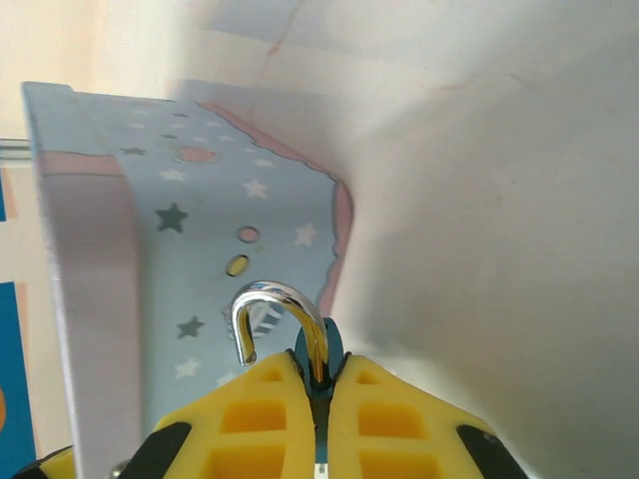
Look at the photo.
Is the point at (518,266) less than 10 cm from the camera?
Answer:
Yes
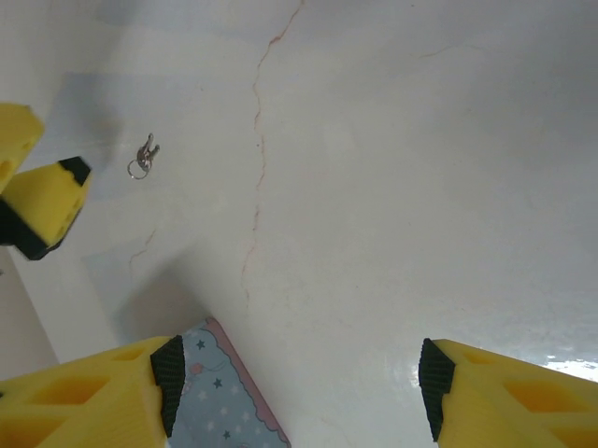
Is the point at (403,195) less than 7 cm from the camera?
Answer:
No
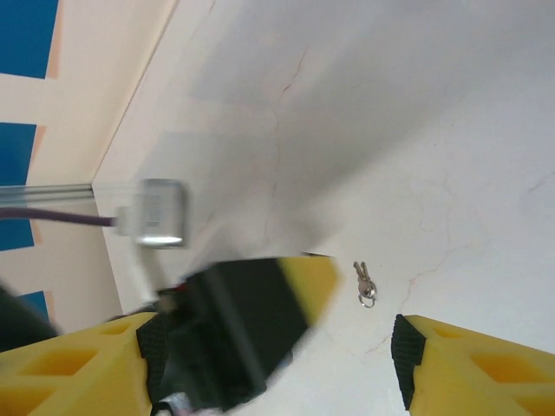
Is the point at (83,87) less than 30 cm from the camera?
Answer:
No
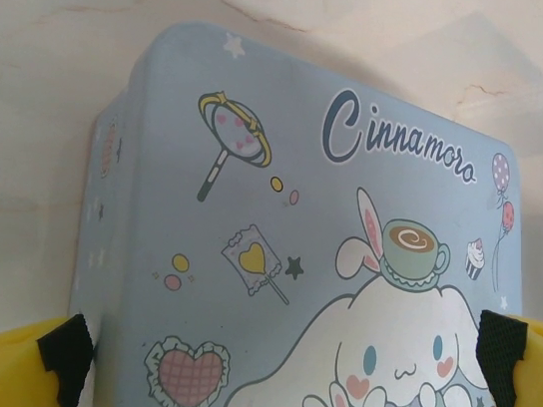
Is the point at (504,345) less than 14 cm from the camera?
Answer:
Yes
